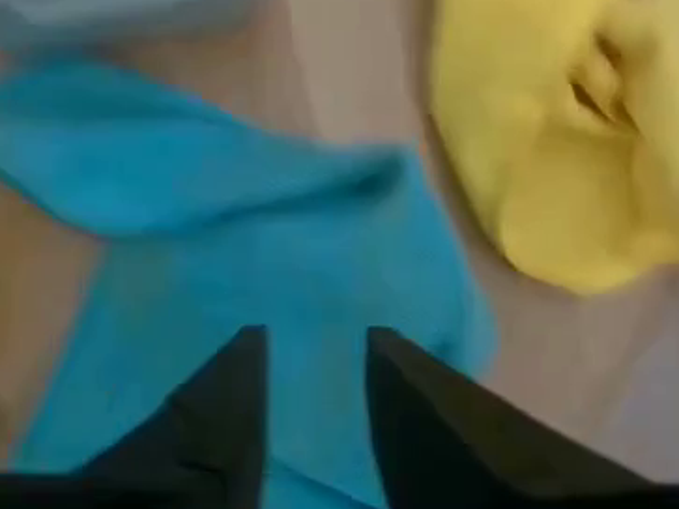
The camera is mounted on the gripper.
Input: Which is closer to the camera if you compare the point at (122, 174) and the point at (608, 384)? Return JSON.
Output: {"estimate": "point at (122, 174)"}
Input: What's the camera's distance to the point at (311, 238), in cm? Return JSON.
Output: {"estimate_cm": 25.6}
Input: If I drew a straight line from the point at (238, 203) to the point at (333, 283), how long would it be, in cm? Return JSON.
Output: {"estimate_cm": 5.3}
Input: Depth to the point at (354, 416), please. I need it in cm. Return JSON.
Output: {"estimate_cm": 26.5}
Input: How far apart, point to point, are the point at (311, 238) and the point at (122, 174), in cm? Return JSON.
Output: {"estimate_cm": 8.1}
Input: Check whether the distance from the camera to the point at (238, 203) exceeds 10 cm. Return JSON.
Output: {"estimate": true}
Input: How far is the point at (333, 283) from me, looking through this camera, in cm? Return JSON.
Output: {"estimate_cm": 26.0}
